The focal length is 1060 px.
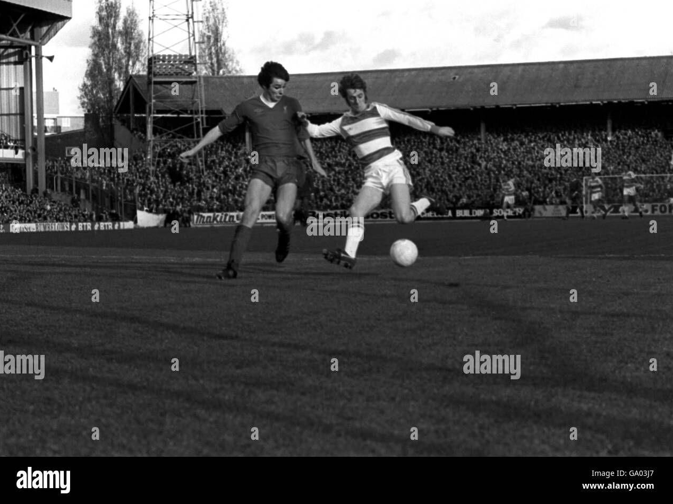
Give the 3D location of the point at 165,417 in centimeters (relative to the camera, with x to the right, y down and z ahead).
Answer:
(-75, 73, 467)

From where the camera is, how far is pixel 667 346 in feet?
21.4

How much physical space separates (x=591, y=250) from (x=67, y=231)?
30.3 metres

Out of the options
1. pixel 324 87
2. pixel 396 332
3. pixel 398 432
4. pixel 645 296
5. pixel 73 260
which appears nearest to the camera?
pixel 398 432

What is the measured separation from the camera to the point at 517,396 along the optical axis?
508 centimetres

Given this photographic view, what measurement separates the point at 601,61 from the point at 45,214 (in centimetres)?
3480

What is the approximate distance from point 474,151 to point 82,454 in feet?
176

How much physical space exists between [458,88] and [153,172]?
20447 millimetres

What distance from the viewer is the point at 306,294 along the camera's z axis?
9.84 metres

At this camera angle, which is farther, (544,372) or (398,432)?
(544,372)

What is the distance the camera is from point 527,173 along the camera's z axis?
5307cm

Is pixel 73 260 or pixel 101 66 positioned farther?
pixel 101 66

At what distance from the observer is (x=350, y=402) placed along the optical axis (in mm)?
4938

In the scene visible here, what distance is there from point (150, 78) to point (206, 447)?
189 feet

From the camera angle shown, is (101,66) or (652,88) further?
(101,66)

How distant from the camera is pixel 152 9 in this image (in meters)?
58.2

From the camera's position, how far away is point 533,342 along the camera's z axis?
6.73 metres

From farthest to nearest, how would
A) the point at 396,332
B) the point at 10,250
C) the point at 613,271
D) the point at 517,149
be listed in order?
the point at 517,149
the point at 10,250
the point at 613,271
the point at 396,332

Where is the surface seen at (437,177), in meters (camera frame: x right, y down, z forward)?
(5.18, -3.83, 54.26)

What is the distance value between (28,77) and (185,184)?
38.5 feet

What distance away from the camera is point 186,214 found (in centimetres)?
5099

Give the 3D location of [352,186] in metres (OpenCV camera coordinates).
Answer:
(0.84, -3.36, 54.22)

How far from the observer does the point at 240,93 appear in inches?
2657
